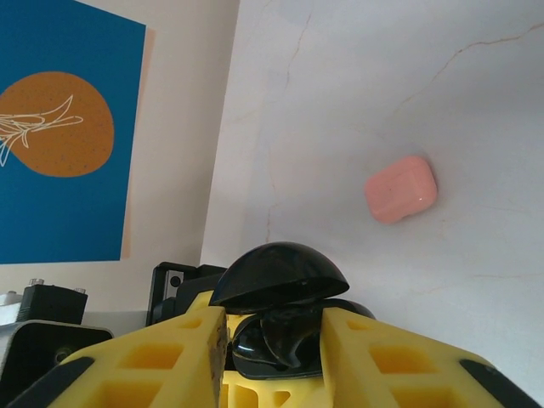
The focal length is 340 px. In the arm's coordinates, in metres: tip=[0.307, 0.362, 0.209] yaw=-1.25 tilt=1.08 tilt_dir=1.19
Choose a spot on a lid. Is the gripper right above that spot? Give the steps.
Lid: at (280, 270)
Going straight down, the gripper lands at: (285, 321)
Offset right in the picture ≈ 0.001 m
Offset up in the picture ≈ 0.015 m
Picture right, in the arm's axes = (cos(yaw), sin(yaw)) = (cos(-1.25), sin(-1.25)) = (0.315, -0.949)
Picture up, in the arm's axes = (-sin(yaw), cos(yaw)) = (0.949, 0.315)
Move = offset right * picture right + offset up * picture up = 0.001 * (0.315, -0.949) + 0.015 * (0.949, 0.315) = (0.015, 0.004) m
Target = tip + move = (0.307, 0.362) + (0.015, 0.004) = (0.322, 0.366) m
Distance to move = sqrt(0.015^2 + 0.004^2) = 0.016 m
Lined up (within 0.02 m)? 0.016 < 0.02, so yes
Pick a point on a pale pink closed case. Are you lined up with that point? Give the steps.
Pale pink closed case: at (401, 189)
Going straight down, the gripper lands at: (285, 321)
Offset right in the picture ≈ -0.073 m (as if seen from straight overhead; perspective puts the point's pixel right of the landing spot)
Offset up in the picture ≈ 0.070 m
Picture right, in the arm's axes = (cos(yaw), sin(yaw)) = (cos(-1.25), sin(-1.25)) = (0.315, -0.949)
Picture up, in the arm's axes = (-sin(yaw), cos(yaw)) = (0.949, 0.315)
Move = offset right * picture right + offset up * picture up = -0.073 * (0.315, -0.949) + 0.070 * (0.949, 0.315) = (0.043, 0.091) m
Target = tip + move = (0.307, 0.362) + (0.043, 0.091) = (0.350, 0.453) m
Distance to move = sqrt(0.043^2 + 0.091^2) = 0.101 m
Lined up (within 0.02 m)? 0.101 >= 0.02, so no
